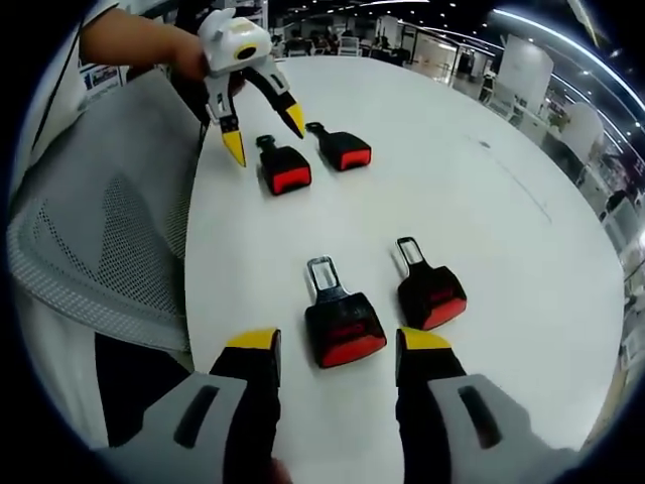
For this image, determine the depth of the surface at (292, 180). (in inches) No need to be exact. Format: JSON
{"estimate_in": 10}
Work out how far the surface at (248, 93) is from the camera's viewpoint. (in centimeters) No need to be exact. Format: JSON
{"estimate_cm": 55}
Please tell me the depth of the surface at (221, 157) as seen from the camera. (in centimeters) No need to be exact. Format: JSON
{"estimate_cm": 31}
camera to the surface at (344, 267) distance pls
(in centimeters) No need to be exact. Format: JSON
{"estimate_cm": 20}
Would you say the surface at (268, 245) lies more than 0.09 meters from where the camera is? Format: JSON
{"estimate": true}
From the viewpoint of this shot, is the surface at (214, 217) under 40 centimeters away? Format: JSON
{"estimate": true}
